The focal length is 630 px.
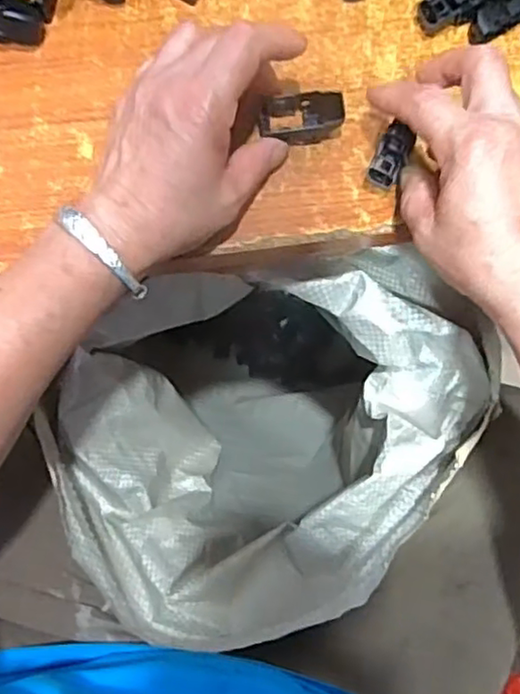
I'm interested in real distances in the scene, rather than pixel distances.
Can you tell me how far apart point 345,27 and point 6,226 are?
242 millimetres

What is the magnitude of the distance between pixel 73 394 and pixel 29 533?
0.358ft

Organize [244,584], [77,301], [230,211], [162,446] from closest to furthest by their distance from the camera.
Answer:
[77,301] → [230,211] → [244,584] → [162,446]

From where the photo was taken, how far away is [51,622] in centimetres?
42.5

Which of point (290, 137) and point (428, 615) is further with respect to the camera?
point (428, 615)

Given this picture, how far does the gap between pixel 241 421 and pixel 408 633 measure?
45.9 centimetres

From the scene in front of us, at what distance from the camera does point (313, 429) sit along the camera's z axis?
2.808 feet

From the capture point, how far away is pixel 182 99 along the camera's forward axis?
13.16 inches

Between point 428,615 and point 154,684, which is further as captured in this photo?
point 428,615

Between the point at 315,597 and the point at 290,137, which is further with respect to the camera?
the point at 315,597

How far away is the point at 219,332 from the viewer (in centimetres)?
99.4

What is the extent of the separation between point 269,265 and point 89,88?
0.162 meters

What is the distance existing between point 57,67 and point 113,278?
15.2 cm

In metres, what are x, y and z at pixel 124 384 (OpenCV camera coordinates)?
(-0.109, 0.033, 0.516)

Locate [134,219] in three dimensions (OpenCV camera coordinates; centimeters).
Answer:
(-6.5, -6.3, 34.2)

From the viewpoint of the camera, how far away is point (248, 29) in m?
0.341

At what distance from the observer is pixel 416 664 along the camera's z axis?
43.3 cm

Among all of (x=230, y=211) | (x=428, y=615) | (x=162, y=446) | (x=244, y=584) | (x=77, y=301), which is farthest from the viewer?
(x=162, y=446)

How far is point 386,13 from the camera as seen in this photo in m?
0.429

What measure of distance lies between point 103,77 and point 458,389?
327 mm

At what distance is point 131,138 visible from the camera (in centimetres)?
34.5

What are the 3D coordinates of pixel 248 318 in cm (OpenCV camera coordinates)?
(-1.7, -3.8, 97.1)

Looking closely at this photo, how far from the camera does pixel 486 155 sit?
319mm
